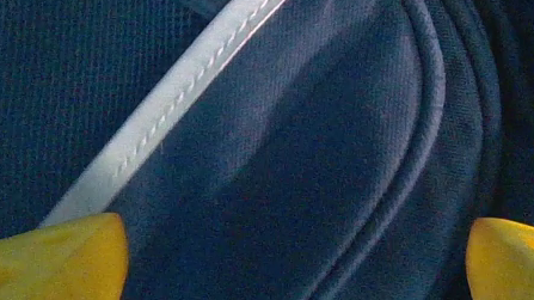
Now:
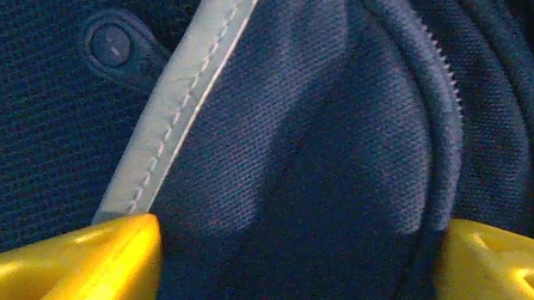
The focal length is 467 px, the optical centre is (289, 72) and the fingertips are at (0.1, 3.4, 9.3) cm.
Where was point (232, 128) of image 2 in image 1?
[271, 57]
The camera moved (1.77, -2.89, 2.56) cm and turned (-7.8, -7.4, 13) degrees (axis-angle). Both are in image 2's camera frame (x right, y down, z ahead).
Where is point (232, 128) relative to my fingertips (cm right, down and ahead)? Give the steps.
Match in image 1: (271, 57)
Lens distortion: small
Corrected for the turn = (271, 57) rotated by (7.8, 7.4, -13) degrees = (321, -9)
Shift in y = -9 - 128 = -137 px
Pixels from centre = -9 - 72 = -81 px
Depth = (focal length * move down - pixels from centre * move ahead) / shift = (467 * (-2.89) - (-81) * 2.56) / (-137) = (-1349.63 - (-207.36)) / (-137) = -1142.27 / (-137) = 8.3 cm
Right of the camera = (x - centre x) * depth / focal length = (232 - 289) * 8.3 / 467 = -1.0 cm
Down from the camera = (y - centre y) * depth / focal length = (128 - 72) * 8.3 / 467 = 1.0 cm
From the fingertips = (right, down, depth) - fingertips = (-1.0, 1.0, 8.3) - (0.1, 3.4, 9.3) = (-1.1, -2.4, -1.0) cm
Between the fingers? no
